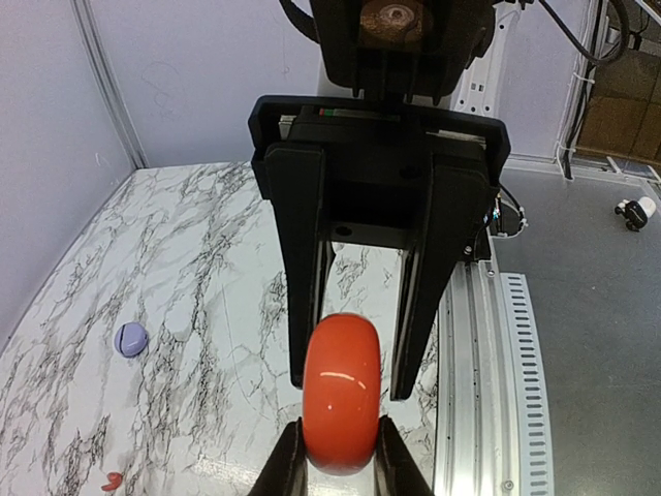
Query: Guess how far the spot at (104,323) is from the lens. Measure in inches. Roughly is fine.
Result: 17 in
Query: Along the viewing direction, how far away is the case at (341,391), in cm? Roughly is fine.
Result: 8 cm
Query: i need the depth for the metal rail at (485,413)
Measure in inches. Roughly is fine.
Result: 12 in
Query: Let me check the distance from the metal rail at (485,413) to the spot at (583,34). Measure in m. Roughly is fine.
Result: 0.64 m
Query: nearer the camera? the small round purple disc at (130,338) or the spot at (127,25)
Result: The small round purple disc at (130,338)
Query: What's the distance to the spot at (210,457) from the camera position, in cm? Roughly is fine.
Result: 31 cm
